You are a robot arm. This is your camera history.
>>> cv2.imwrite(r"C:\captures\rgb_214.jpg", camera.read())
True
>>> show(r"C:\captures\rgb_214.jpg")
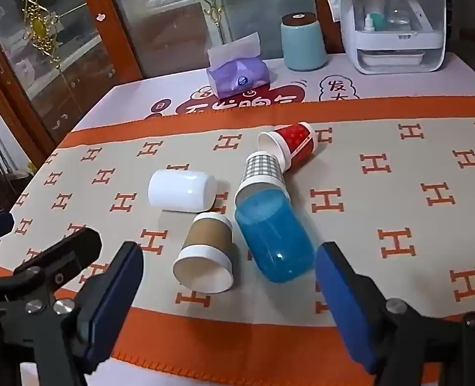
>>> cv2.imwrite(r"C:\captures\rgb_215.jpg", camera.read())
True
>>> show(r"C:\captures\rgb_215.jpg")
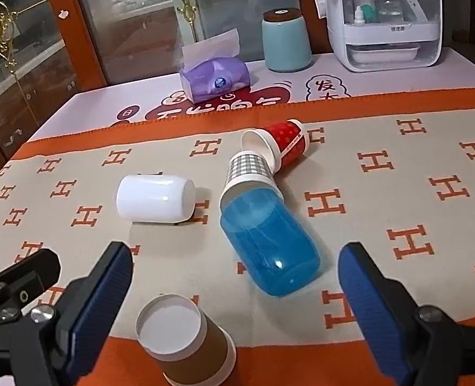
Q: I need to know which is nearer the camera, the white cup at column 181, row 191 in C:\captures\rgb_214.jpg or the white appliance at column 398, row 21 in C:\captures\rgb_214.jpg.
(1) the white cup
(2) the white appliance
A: 1
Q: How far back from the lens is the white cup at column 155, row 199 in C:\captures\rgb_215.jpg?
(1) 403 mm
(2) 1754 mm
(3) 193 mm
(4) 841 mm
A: 1
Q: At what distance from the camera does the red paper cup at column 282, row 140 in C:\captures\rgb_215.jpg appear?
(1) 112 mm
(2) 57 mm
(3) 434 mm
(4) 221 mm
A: 3
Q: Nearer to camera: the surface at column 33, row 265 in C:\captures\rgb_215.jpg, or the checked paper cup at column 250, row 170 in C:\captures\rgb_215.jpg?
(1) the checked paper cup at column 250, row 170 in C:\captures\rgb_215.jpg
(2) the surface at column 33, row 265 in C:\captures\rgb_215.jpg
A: 2
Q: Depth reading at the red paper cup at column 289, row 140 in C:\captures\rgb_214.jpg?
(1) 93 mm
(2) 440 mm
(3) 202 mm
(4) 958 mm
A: 2
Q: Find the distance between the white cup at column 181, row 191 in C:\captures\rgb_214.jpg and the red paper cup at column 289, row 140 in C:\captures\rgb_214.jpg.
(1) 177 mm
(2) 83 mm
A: 1
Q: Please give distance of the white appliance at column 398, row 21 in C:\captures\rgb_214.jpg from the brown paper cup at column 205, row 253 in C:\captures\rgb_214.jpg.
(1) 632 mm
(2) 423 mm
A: 1
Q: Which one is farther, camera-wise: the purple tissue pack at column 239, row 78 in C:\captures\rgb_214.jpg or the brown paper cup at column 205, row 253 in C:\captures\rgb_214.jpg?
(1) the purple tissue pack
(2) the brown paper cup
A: 1
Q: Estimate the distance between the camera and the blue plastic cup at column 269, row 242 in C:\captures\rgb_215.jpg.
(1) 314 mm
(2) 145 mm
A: 1
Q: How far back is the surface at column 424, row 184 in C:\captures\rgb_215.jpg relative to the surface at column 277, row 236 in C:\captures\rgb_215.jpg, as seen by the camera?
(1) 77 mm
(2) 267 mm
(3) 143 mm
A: 1
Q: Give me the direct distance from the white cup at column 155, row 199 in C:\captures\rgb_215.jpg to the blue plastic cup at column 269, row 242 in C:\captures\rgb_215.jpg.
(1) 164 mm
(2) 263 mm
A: 1
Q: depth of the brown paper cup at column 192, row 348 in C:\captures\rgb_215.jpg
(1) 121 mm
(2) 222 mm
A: 2
